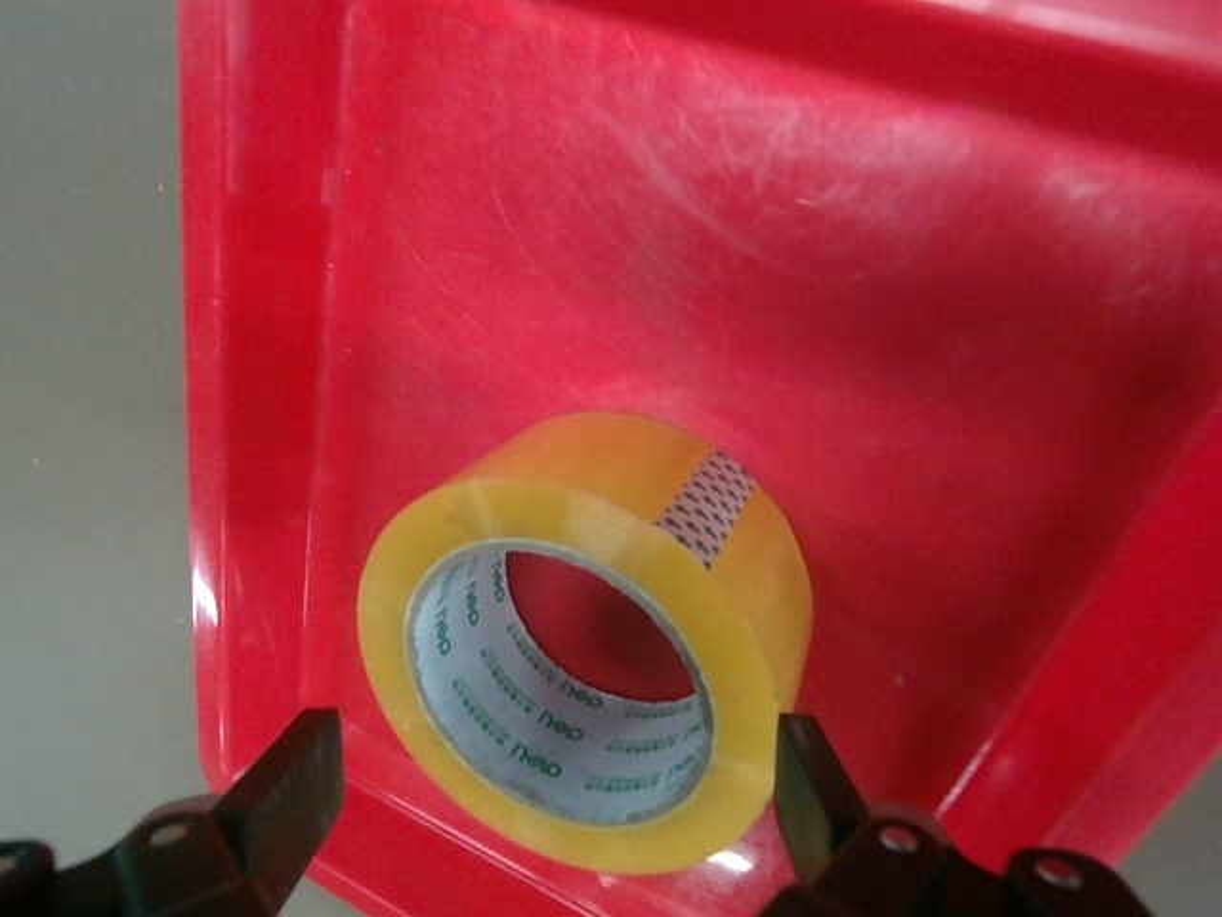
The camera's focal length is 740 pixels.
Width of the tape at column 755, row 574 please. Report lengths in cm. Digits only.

10.8

